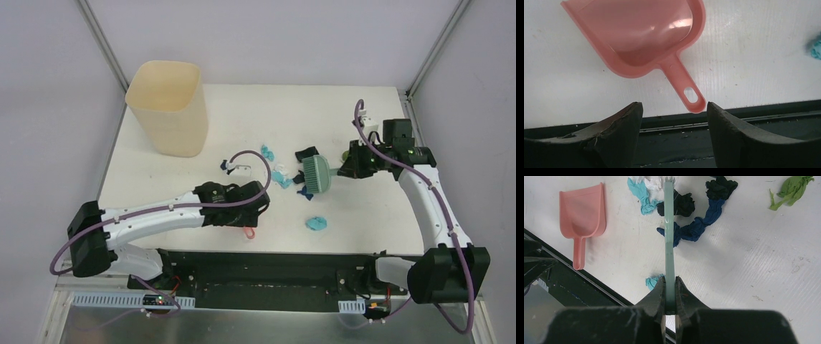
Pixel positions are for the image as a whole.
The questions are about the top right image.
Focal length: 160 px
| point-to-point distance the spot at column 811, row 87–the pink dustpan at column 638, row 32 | 28.3 centimetres. |
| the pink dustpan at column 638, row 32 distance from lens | 21.5 centimetres. |
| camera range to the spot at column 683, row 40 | 20.9 centimetres. |
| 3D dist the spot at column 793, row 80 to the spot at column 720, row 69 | 12.1 centimetres. |
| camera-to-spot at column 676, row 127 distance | 27.5 centimetres. |
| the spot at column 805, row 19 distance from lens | 21.6 centimetres. |
